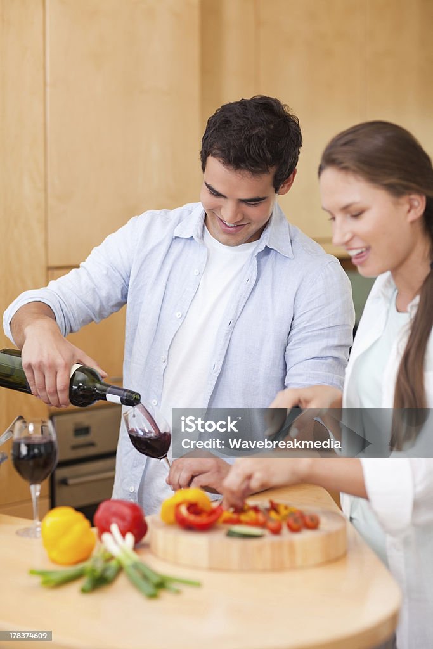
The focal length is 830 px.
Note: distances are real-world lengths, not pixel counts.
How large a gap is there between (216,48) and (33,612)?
265 cm

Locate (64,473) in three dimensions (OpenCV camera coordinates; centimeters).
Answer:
(-50, 49, 275)

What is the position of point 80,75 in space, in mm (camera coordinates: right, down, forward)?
(-436, -795, 2648)

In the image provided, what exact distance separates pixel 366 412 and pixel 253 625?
427 mm

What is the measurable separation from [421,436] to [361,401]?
0.43 ft

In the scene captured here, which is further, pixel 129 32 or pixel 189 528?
pixel 129 32

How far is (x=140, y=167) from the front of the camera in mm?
2838

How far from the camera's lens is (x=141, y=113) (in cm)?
282

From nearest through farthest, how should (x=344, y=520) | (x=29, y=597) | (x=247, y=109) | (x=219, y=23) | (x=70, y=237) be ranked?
(x=29, y=597) < (x=344, y=520) < (x=247, y=109) < (x=70, y=237) < (x=219, y=23)

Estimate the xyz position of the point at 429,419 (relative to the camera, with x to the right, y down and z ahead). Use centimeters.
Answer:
(31, 14, 119)

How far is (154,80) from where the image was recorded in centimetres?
284

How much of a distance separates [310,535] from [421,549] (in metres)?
0.21

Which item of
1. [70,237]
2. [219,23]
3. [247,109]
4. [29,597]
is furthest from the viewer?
[219,23]

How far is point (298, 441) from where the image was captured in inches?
54.0

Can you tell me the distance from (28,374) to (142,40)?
162 centimetres

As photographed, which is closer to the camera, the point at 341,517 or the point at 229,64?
the point at 341,517

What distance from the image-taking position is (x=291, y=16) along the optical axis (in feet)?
11.2

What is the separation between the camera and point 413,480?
1.14 meters

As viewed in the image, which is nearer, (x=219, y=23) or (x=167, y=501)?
(x=167, y=501)

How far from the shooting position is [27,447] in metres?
1.25

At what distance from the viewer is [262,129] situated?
167 centimetres

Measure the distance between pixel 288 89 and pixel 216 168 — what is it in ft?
6.27

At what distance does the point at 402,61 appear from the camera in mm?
3844
